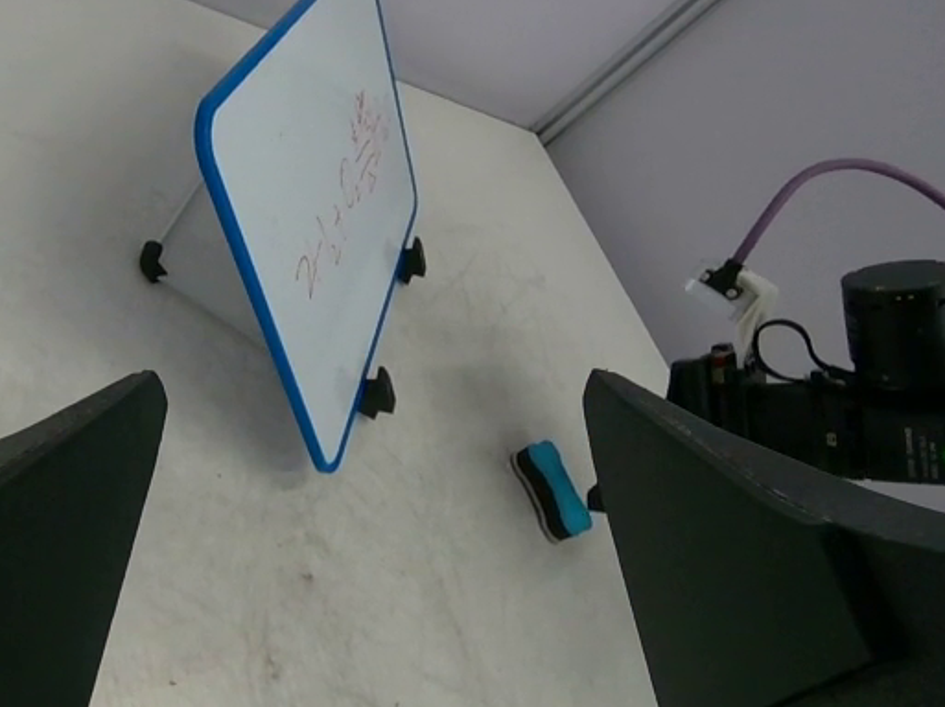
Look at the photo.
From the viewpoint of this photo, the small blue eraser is 0.512m away.
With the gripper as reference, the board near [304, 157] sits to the left.
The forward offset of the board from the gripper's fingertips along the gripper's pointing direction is 0.210m.
